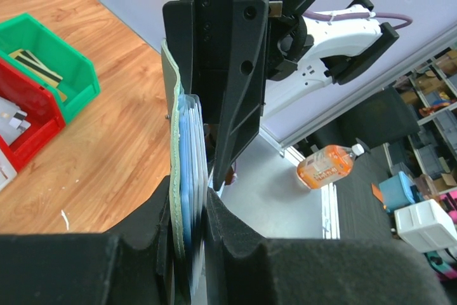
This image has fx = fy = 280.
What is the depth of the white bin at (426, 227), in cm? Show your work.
Physical span: about 52.7 cm
Opposite edges: (421, 203), (430, 250)
Span in the image = sqrt((430 - 421)^2 + (250 - 203)^2) = 48 px
Distance = focal length * physical span / span in the image = 280 * 52.7 / 48 = 307.4 cm
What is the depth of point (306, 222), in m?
0.819
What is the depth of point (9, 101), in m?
0.459
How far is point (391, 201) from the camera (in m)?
3.529
